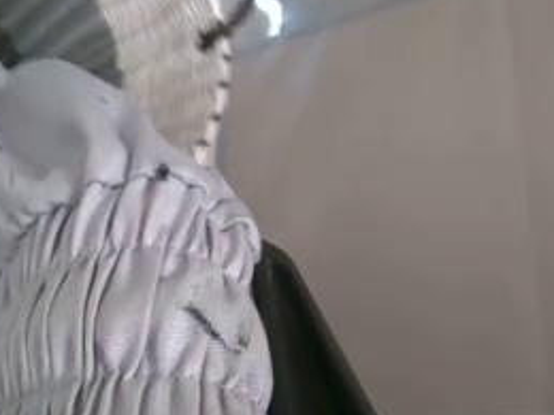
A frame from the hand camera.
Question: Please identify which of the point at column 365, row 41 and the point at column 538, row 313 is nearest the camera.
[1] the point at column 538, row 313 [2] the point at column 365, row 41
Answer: 1

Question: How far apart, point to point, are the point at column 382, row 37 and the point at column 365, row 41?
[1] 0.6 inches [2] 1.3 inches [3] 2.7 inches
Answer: 2

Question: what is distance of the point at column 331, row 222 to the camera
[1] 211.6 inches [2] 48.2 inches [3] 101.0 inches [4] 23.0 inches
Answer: 2

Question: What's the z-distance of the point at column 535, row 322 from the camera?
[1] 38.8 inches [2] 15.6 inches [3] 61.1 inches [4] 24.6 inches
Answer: 1

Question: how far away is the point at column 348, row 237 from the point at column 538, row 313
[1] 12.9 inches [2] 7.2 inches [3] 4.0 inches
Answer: 1

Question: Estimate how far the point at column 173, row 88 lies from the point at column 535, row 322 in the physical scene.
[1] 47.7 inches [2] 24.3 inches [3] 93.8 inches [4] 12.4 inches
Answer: 2

